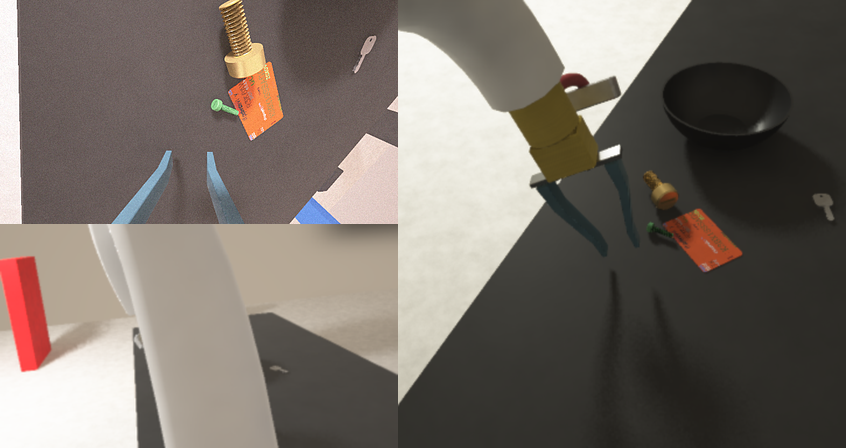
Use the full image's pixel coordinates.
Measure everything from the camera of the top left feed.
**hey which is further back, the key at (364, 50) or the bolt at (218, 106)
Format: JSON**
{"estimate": "key"}

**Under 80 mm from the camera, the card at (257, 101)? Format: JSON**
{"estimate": false}

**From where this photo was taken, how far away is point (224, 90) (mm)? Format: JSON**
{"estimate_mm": 153}

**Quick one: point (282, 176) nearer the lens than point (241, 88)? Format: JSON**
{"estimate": false}

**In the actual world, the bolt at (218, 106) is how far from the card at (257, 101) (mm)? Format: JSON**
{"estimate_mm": 57}

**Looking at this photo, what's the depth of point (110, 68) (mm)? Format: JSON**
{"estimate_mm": 110}

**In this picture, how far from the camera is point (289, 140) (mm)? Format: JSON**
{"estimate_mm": 238}

